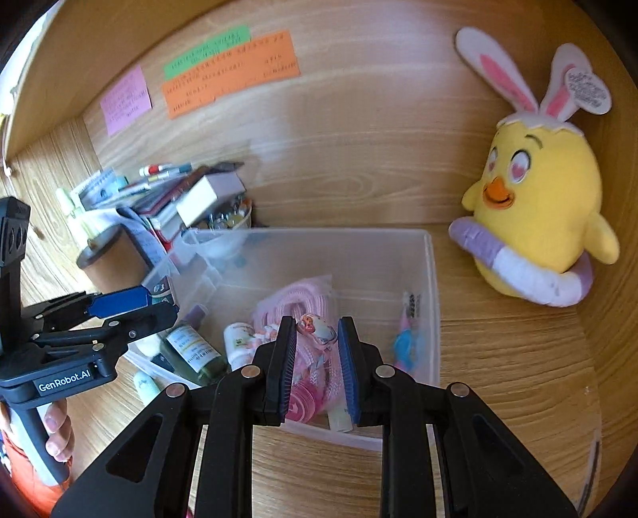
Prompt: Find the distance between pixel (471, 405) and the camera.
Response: 5.5 cm

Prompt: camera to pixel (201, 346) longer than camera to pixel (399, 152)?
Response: No

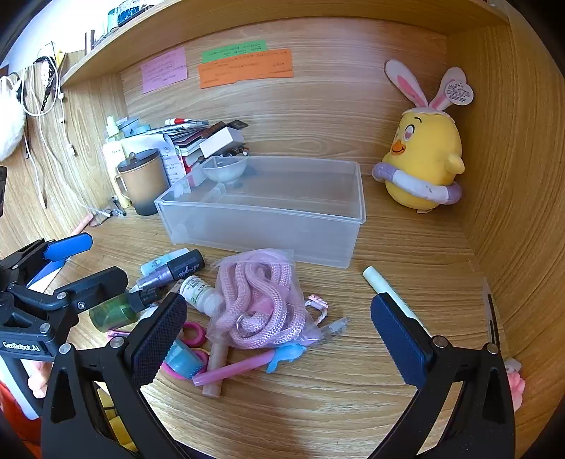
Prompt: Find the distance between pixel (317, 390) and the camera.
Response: 14.4 cm

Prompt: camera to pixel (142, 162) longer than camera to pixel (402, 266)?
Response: Yes

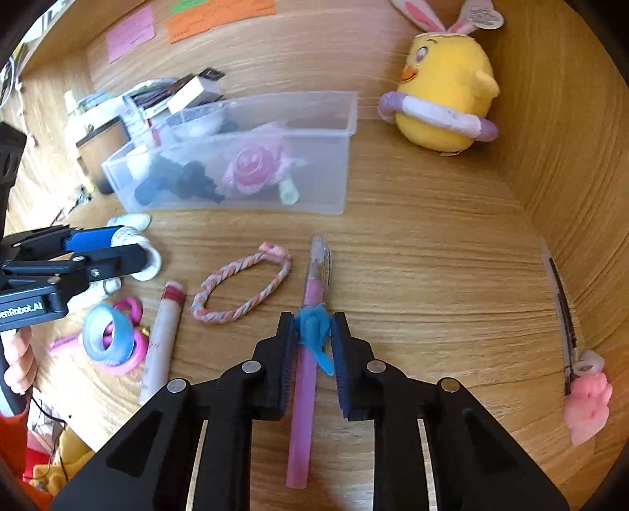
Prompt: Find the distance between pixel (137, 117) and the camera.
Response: 27.0 cm

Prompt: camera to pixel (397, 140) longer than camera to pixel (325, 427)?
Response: Yes

